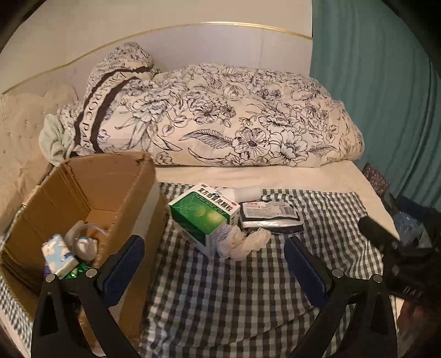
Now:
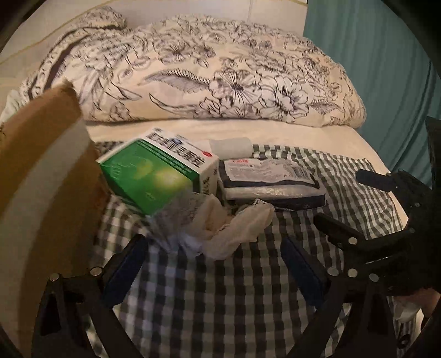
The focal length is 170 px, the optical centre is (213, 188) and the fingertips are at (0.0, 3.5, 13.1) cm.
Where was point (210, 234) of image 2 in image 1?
[234, 246]
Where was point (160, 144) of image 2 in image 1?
[207, 196]
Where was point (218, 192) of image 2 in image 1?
[238, 224]
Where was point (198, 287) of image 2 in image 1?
[225, 277]
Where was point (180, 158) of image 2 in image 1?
[220, 206]
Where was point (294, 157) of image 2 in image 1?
[291, 197]
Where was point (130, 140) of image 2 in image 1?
[188, 192]
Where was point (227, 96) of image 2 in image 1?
[245, 151]
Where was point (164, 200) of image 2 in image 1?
[213, 228]
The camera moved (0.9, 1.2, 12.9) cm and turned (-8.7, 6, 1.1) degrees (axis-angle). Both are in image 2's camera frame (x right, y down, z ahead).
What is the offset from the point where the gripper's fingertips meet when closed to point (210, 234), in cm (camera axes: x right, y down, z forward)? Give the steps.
In image 1: (234, 246)
Lens distortion: too large to triangulate
Depth by eye ≈ 12.7 cm
Right of the camera = (x − centre x) × depth ÷ focal length = (210 − 213) × 12.7 ÷ 170 = -0.2 cm
Down from the camera = (y − centre y) × depth ÷ focal length = (234 − 188) × 12.7 ÷ 170 = 3.4 cm
Offset = (right, down, depth) − fingertips = (-0.2, 3.4, 12.7) − (0.0, 3.5, 13.1) = (-0.2, -0.1, -0.4) cm
Would the fingertips close on that exact spot? yes
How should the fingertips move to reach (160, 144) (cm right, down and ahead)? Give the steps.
In image 1: (207, 196)
Lens distortion: too large to triangulate
Depth by eye ≈ 14.6 cm
Right of the camera ≈ -4.8 cm
Down from the camera ≈ -4.0 cm
Offset = (right, down, depth) − fingertips = (-4.8, -4.0, 14.6) − (0.0, 3.5, 13.1) = (-4.8, -7.5, 1.5) cm
Would the fingertips close on that exact spot? no
